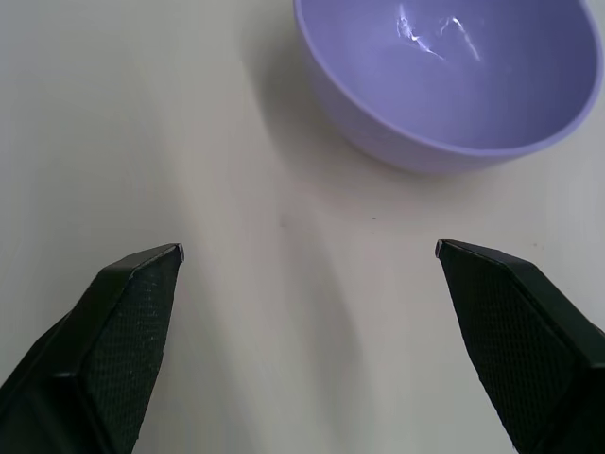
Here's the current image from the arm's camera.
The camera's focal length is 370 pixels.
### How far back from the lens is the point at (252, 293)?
0.165 m

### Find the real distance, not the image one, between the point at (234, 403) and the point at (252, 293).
0.045 m

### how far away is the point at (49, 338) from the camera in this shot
0.061 m

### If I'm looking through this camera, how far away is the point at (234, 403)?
0.149 m

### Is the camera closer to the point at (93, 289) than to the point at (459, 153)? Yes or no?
Yes

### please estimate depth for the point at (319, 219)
0.181 m

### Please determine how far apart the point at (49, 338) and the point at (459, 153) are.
0.130 m

